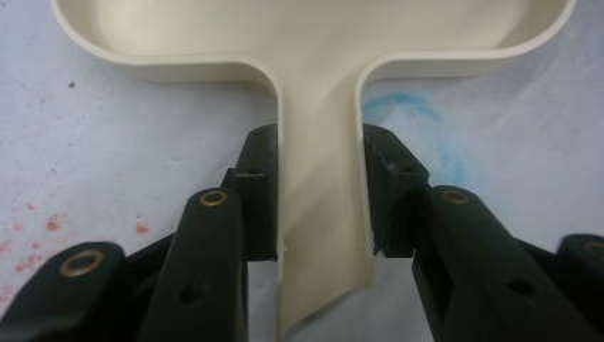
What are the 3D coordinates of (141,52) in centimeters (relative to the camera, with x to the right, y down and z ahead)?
(-5.7, -4.3, 10.9)

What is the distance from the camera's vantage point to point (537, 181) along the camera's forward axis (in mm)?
114

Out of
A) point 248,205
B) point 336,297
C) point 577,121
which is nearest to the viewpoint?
point 248,205

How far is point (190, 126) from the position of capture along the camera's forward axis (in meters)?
0.12

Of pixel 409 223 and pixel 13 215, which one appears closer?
pixel 409 223

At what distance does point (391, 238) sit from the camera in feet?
0.26

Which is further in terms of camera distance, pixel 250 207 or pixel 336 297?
pixel 336 297

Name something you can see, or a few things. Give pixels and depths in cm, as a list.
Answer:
- cream dustpan [314, 43]: 10.9 cm

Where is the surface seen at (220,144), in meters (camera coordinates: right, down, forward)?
(-0.031, -0.010, 0.116)

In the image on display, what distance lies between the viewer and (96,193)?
0.11m

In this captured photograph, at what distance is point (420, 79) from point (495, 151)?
39 millimetres

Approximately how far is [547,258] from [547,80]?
8.8 cm

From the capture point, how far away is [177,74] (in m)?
0.10

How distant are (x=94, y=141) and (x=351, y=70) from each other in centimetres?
9.9

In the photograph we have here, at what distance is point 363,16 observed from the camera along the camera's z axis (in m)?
0.11

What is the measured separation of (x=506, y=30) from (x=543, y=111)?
0.04 metres

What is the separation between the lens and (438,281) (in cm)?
6.8

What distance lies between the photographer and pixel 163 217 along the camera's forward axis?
0.11 meters
